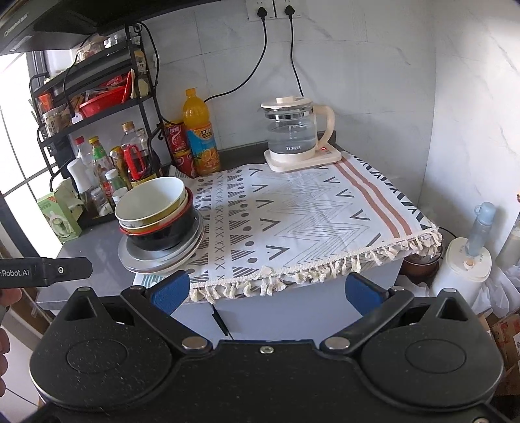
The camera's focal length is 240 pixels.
A gripper closing on the orange juice bottle needs an opening of about 80 mm.
Relative to the camera, the orange juice bottle sits at a depth of 674 mm.
In this image, the depth of the patterned cloth is roughly 503 mm.
